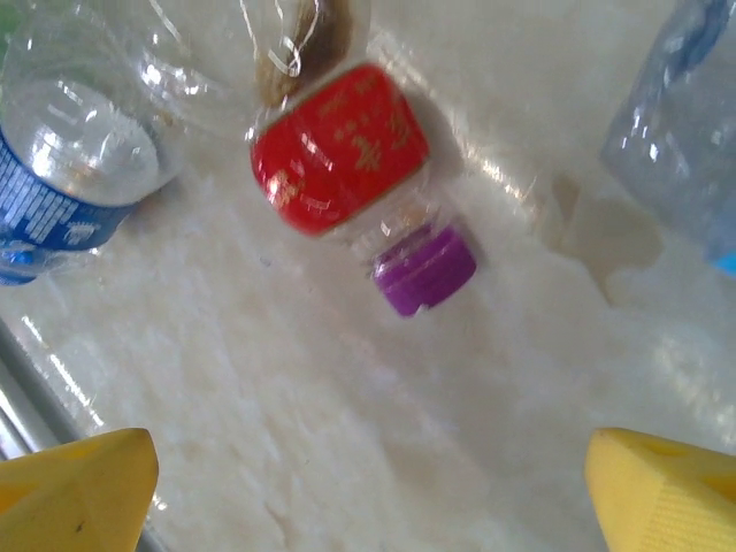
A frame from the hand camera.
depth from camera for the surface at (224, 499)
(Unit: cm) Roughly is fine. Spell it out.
twenty-three centimetres
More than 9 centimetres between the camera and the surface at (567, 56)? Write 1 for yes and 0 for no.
1
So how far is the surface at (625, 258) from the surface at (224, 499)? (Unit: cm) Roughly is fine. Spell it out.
twenty-two centimetres
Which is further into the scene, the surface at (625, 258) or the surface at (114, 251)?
the surface at (114, 251)
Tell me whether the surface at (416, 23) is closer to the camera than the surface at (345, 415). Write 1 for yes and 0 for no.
1
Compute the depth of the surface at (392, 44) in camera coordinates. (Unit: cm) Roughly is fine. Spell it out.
sixteen centimetres
